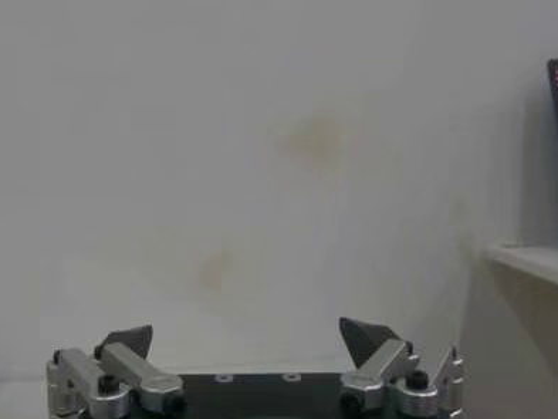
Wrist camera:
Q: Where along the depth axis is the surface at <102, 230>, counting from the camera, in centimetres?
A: ~64.2 cm
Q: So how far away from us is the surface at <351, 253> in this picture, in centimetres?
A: ~71.0 cm
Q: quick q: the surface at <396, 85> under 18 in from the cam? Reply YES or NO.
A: NO
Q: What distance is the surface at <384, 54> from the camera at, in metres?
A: ~0.695 m
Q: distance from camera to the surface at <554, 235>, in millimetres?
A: ~764 mm
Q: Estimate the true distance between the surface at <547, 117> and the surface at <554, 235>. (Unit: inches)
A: ~7.0 in
